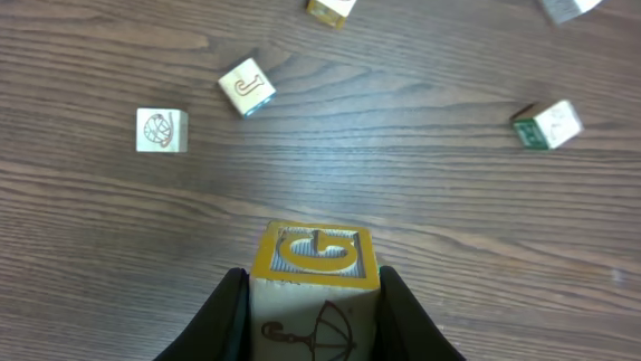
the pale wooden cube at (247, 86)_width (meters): 0.030
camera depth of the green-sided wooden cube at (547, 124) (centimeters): 28.3
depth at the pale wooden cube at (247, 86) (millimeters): 258
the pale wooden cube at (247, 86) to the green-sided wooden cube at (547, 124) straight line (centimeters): 23.5
